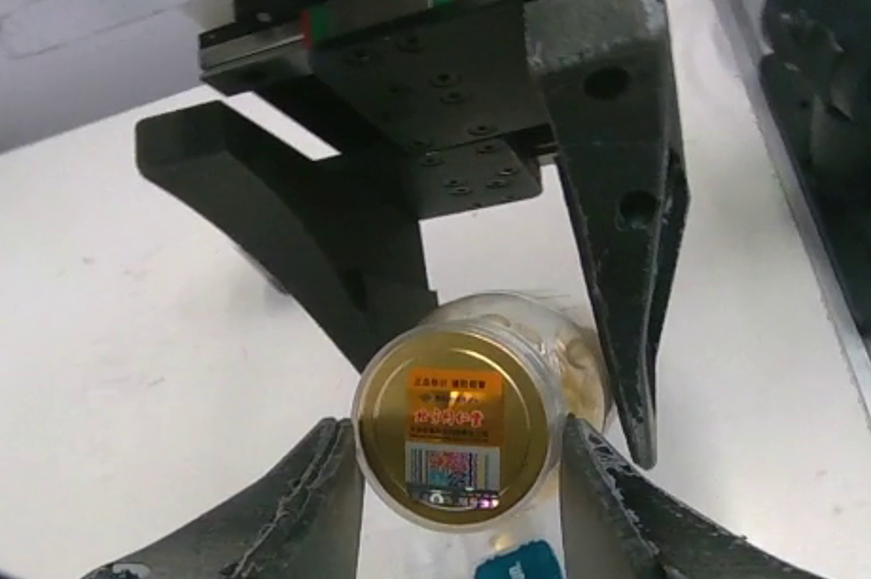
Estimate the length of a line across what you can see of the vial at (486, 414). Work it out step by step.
Actual size ≈ 3.9 cm
Opposite edges: (422, 324), (545, 497)
Size in pixels = √((545 - 422)² + (497 - 324)²) = 212 px
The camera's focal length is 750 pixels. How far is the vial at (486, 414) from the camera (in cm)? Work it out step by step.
Depth = focal length × actual size / size in pixels = 750 × 3.9 / 212 = 13.8 cm
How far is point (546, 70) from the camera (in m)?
0.118
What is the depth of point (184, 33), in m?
0.642
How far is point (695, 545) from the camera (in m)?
0.085
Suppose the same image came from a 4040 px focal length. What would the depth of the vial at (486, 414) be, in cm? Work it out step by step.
Depth = focal length × actual size / size in pixels = 4040 × 3.9 / 212 = 74.3 cm
